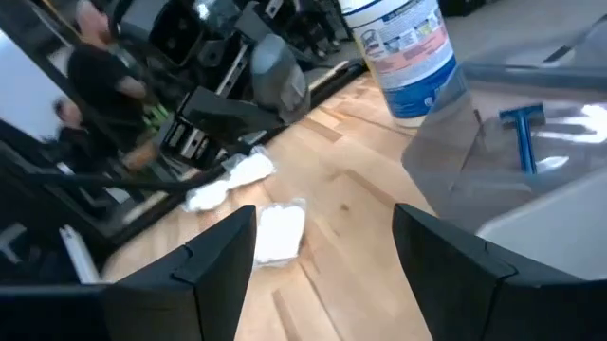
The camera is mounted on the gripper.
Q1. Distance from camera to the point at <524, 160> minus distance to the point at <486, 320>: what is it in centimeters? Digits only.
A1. 22.3

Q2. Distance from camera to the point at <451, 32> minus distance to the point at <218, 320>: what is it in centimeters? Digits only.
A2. 289.1

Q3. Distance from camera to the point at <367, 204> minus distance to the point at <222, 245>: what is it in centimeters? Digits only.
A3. 29.9

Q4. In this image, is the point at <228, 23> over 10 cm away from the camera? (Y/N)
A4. Y

